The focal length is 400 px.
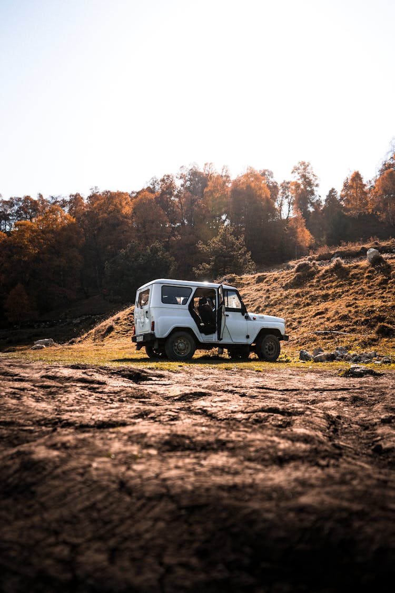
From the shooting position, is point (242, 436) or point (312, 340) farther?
point (312, 340)

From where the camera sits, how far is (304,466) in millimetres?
2191

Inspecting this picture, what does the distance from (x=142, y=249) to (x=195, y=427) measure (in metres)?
39.3

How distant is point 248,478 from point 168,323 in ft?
29.9

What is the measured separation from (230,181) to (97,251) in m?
21.4

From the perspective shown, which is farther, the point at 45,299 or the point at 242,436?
the point at 45,299

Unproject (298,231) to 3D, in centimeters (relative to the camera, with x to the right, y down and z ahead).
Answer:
(1261, -812, 4928)

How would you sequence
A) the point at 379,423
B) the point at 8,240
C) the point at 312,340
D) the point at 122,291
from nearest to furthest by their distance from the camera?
the point at 379,423 → the point at 312,340 → the point at 122,291 → the point at 8,240

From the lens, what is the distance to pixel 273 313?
64.3 feet

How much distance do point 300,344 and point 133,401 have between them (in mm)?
12370

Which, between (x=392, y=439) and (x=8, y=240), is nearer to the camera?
(x=392, y=439)

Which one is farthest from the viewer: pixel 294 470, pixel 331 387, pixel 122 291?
pixel 122 291

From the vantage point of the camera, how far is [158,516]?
1.67m

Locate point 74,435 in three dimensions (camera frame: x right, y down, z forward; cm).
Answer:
(-81, 92, 261)

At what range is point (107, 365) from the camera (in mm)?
7621

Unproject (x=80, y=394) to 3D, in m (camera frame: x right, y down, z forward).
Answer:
(-1.16, 0.97, 3.94)

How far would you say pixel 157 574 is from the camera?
1342mm

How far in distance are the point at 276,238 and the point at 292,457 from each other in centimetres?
4767

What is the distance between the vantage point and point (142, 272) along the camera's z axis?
36094 millimetres

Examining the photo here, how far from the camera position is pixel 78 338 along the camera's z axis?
84.8 feet

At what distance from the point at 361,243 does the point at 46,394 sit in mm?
31963

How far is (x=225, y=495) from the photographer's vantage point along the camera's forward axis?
1810 millimetres

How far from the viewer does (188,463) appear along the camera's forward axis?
2.18 metres
